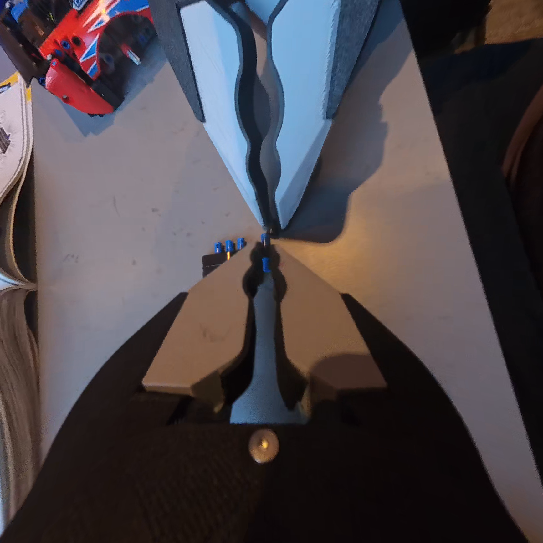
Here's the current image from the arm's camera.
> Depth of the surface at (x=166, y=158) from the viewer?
approx. 19.7 centimeters
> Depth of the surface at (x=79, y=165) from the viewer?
approx. 22.5 centimeters
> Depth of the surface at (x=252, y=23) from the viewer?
approx. 13.6 centimeters
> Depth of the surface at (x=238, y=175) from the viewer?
approx. 13.5 centimeters
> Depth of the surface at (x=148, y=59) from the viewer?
approx. 22.1 centimeters
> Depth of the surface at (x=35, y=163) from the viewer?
approx. 24.4 centimeters
